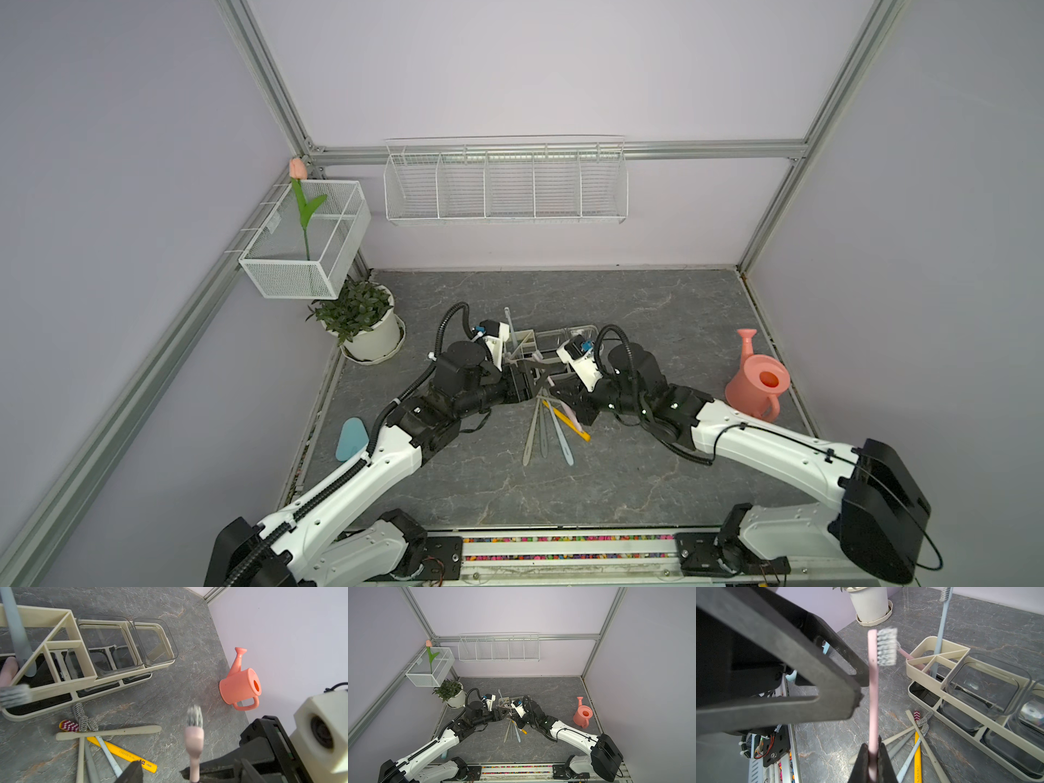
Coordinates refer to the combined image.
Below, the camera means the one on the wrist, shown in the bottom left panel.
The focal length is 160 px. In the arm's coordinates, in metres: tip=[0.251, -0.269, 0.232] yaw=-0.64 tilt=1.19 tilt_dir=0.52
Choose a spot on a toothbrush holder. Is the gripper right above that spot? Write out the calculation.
Toothbrush holder: pixel (41, 614)
Where the gripper would land: (82, 777)
Error right in the image ≈ -0.109 m
Error up in the image ≈ 0.135 m
Image right, in the arm's axes = (cos(yaw), sin(yaw)) = (cos(-0.64), sin(-0.64)) = (0.802, -0.597)
Image up, in the arm's axes = (-sin(yaw), cos(yaw)) = (0.597, 0.802)
Move = error right × image right + error up × image up = -0.109 × (0.802, -0.597) + 0.135 × (0.597, 0.802) = (-0.007, 0.173) m
Goal = tip + move = (0.251, -0.269) + (-0.007, 0.173) = (0.244, -0.096) m
Length of the move = √((-0.007)² + 0.173²) = 0.173 m
Lined up (within 0.02 m)? 0.173 ≥ 0.02, so no
